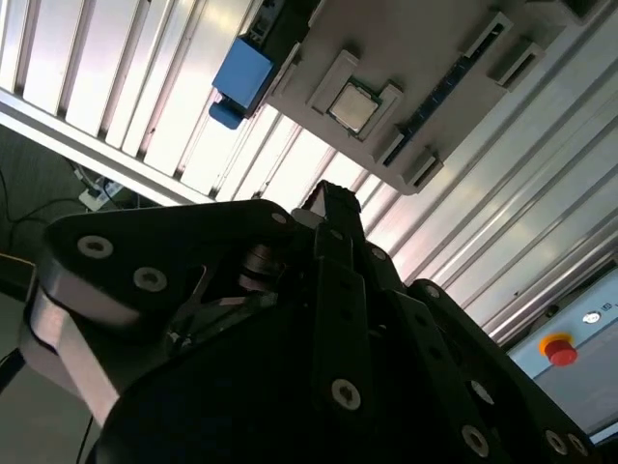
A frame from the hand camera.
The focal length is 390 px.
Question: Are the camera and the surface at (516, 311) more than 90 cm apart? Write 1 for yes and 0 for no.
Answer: 0

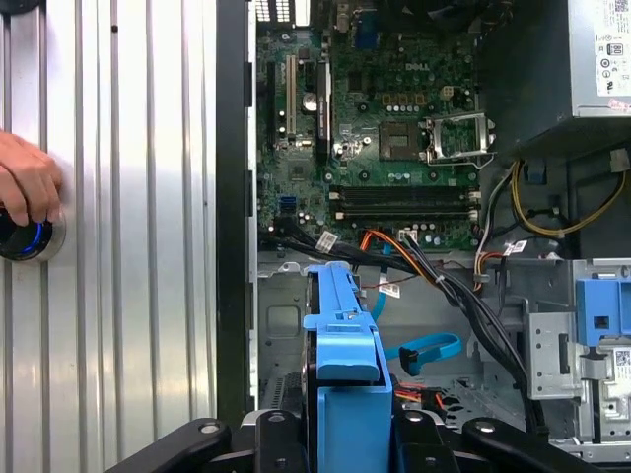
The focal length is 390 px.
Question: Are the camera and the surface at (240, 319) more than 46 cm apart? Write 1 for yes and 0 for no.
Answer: 0

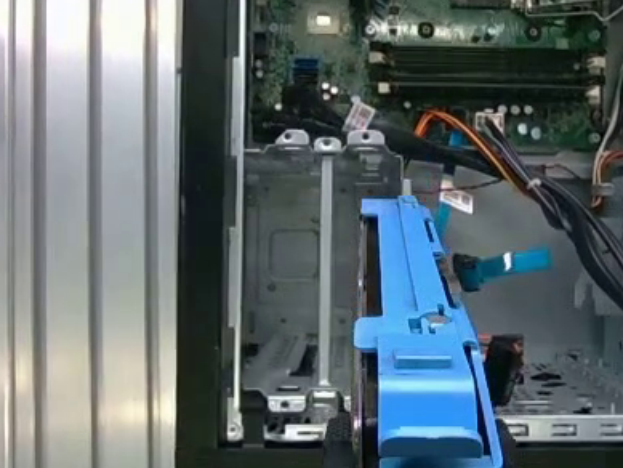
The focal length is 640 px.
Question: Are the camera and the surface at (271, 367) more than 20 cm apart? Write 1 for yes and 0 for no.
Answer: 1

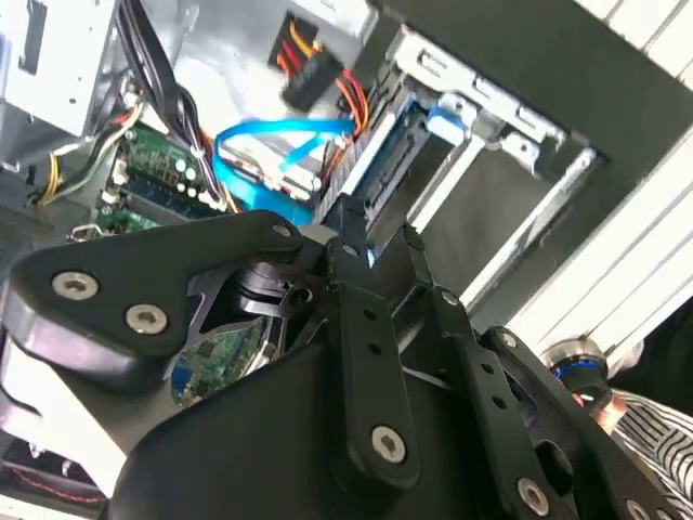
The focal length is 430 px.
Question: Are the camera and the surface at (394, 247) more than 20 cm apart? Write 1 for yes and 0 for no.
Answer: 0

